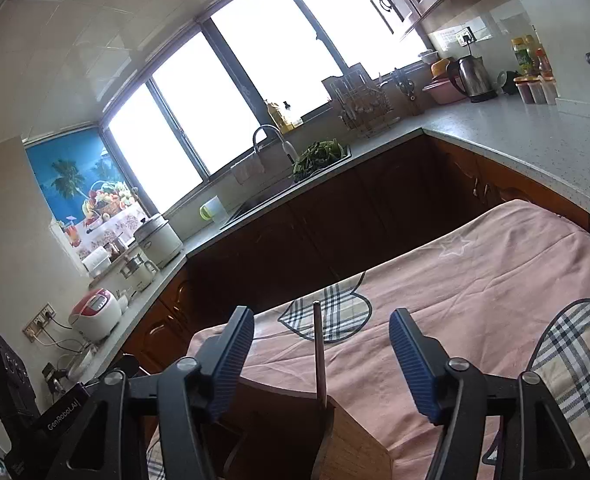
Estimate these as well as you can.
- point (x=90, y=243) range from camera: 5.1 feet.
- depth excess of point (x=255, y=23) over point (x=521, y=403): 4.7 feet.
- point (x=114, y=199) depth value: 6.2 feet.
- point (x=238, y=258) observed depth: 4.7 feet.
